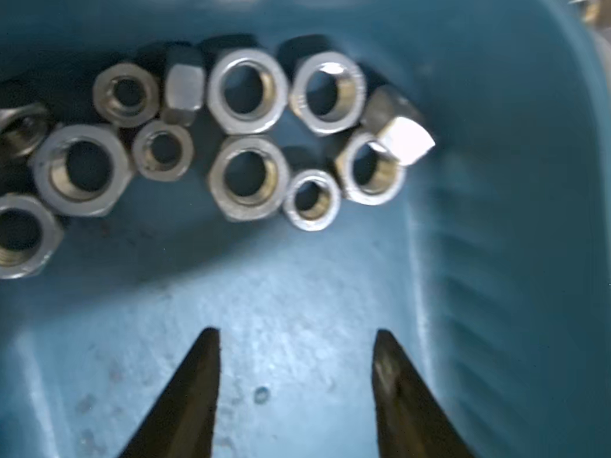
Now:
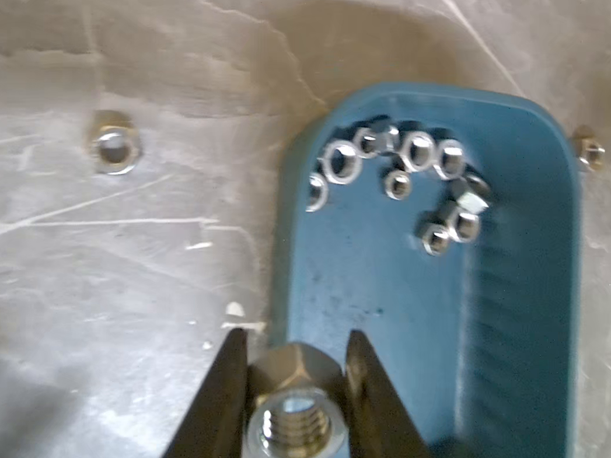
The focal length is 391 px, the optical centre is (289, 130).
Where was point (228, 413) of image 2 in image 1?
on the gripper
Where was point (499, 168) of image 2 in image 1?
[442, 88]
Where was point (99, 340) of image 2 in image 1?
out of view
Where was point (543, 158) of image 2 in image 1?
[515, 51]
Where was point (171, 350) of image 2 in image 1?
out of view
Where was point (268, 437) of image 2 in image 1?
moved
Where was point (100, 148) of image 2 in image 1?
out of view
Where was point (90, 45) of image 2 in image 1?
out of view
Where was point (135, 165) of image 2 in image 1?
out of view
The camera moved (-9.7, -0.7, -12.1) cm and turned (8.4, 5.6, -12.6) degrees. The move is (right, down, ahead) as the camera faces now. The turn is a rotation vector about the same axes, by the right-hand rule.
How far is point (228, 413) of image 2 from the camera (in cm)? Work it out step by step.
Match in image 1: it moves with the camera, so can't triangulate
Depth ~ 7.2 cm
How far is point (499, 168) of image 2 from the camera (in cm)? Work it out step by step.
Match in image 1: (442, 88)
Lens distortion: small
Corrected for the turn = (442, 88) rotated by (-8.4, -5.6, 12.6) degrees = (399, 175)
Parallax in x = 399 - 499 = -100 px
Pixels from centre = 399 - 289 = 110 px
Depth = (focal length * move right - pixels from centre * move ahead) / parallax = (391 * (-9.7) - 110 * (-12.1)) / (-100) = (-3792.7 - (-1331)) / (-100) = -2461.7 / (-100) = 24.6 cm
